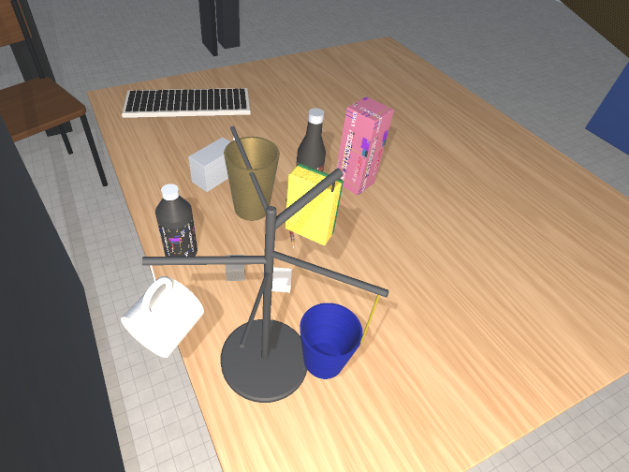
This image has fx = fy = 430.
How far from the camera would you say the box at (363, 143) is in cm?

around 94.9 cm

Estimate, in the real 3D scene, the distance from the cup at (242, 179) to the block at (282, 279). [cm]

around 34.3 cm

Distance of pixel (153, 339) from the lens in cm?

around 55.7 cm

